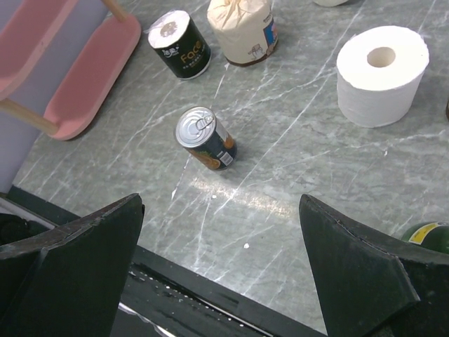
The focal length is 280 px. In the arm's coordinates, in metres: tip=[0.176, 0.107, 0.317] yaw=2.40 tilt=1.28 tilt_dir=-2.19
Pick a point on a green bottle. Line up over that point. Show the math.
Green bottle: pixel (431, 235)
Where the gripper would land: (302, 250)
Offset right in the picture: about 0.140 m
Offset up in the picture: about 0.000 m
Picture right, in the arm's axes = (cos(yaw), sin(yaw)) = (cos(2.40), sin(2.40)) = (-0.737, 0.675)
Picture up, in the arm's axes = (-sin(yaw), cos(yaw)) = (-0.675, -0.737)
Move = offset right * picture right + offset up * picture up = 0.140 * (-0.737, 0.675) + 0.000 * (-0.675, -0.737) = (-0.103, 0.095) m
New position = tip + move = (0.176, 0.107) + (-0.103, 0.095) = (0.073, 0.202) m
Length of the move = sqrt((-0.103)^2 + 0.095^2) = 0.140 m
Already lined up (within 0.02 m)? 0.140 >= 0.02, so no
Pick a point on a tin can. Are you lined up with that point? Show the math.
Tin can: pixel (200, 133)
Where the gripper would land: (302, 250)
Offset right in the picture: about -0.128 m
Offset up in the picture: about 0.171 m
Picture right, in the arm's axes = (cos(yaw), sin(yaw)) = (cos(2.40), sin(2.40)) = (-0.737, 0.675)
Picture up, in the arm's axes = (-sin(yaw), cos(yaw)) = (-0.675, -0.737)
Move = offset right * picture right + offset up * picture up = -0.128 * (-0.737, 0.675) + 0.171 * (-0.675, -0.737) = (-0.021, -0.212) m
New position = tip + move = (0.176, 0.107) + (-0.021, -0.212) = (0.155, -0.105) m
Length of the move = sqrt((-0.021)^2 + (-0.212)^2) = 0.213 m
Lined up (within 0.02 m)? 0.213 >= 0.02, so no
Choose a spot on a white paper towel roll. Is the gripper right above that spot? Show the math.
White paper towel roll: pixel (382, 62)
Where the gripper would land: (302, 250)
Offset right in the picture: about 0.146 m
Offset up in the picture: about 0.248 m
Picture right, in the arm's axes = (cos(yaw), sin(yaw)) = (cos(2.40), sin(2.40)) = (-0.737, 0.675)
Picture up, in the arm's axes = (-sin(yaw), cos(yaw)) = (-0.675, -0.737)
Move = offset right * picture right + offset up * picture up = 0.146 * (-0.737, 0.675) + 0.248 * (-0.675, -0.737) = (-0.275, -0.084) m
New position = tip + move = (0.176, 0.107) + (-0.275, -0.084) = (-0.099, 0.023) m
Length of the move = sqrt((-0.275)^2 + (-0.084)^2) = 0.288 m
Lined up (within 0.02 m)? 0.288 >= 0.02, so no
